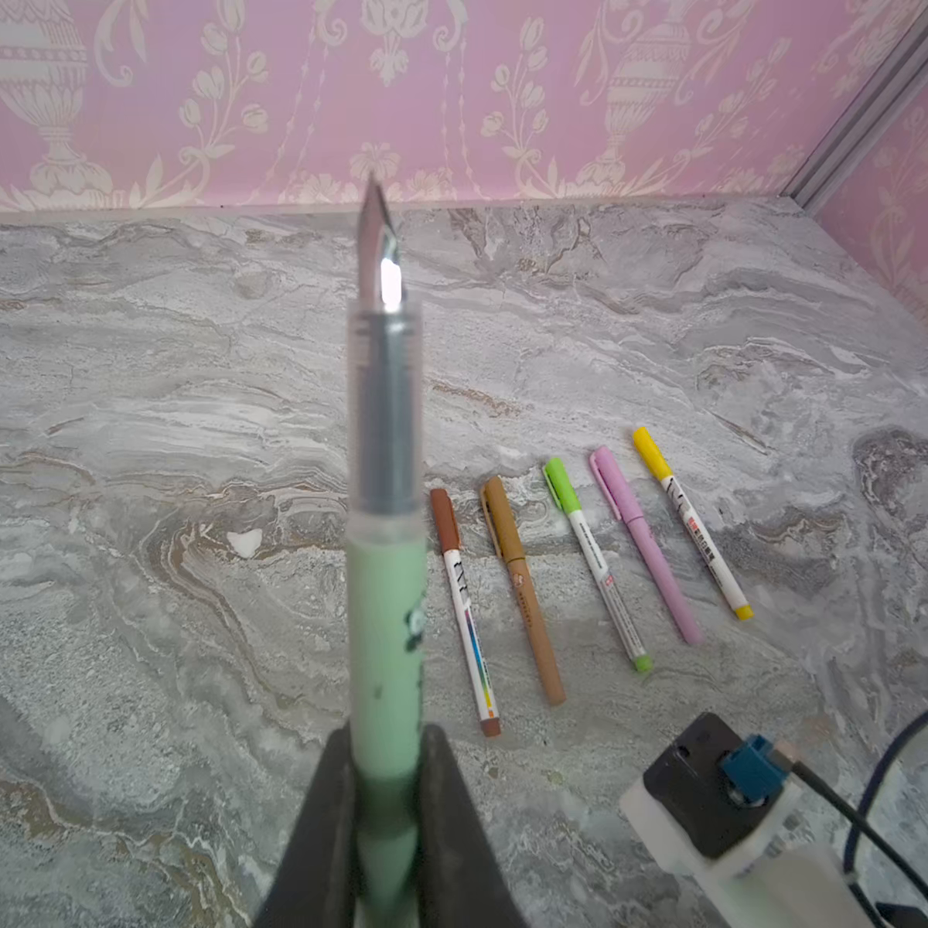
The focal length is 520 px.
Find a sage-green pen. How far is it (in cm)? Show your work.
Pixel: (383, 536)
Edge pixels: (346, 552), (426, 552)
Apparent size = 426 - 346 = 80 px
Real size ≈ 1.1 cm
Depth = focal length × real size / apparent size = 520 × 1.1 / 80 = 7.2 cm
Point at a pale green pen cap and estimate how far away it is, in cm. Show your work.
Pixel: (558, 481)
Edge pixels: (549, 459), (570, 512)
Apparent size = √((570 - 549)² + (512 - 459)²) = 57 px
Real size ≈ 3.8 cm
Depth = focal length × real size / apparent size = 520 × 3.8 / 57 = 34.7 cm
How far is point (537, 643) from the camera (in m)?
0.309
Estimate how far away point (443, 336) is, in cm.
44.7
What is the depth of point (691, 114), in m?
0.579
